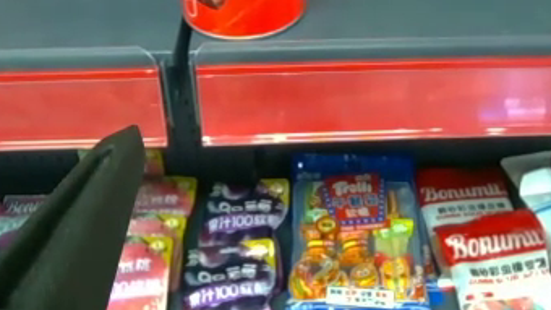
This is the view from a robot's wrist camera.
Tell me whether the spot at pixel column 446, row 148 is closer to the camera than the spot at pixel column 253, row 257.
No
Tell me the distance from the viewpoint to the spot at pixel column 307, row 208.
Approximately 63.8 centimeters
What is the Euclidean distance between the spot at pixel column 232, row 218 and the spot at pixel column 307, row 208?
Approximately 9.3 centimeters
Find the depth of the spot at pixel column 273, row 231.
Approximately 63.6 centimeters
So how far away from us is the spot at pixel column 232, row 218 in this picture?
Approximately 65.5 centimeters
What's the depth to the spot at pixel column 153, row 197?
Approximately 68.2 centimeters
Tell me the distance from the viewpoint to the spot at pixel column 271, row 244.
Approximately 62.4 centimeters
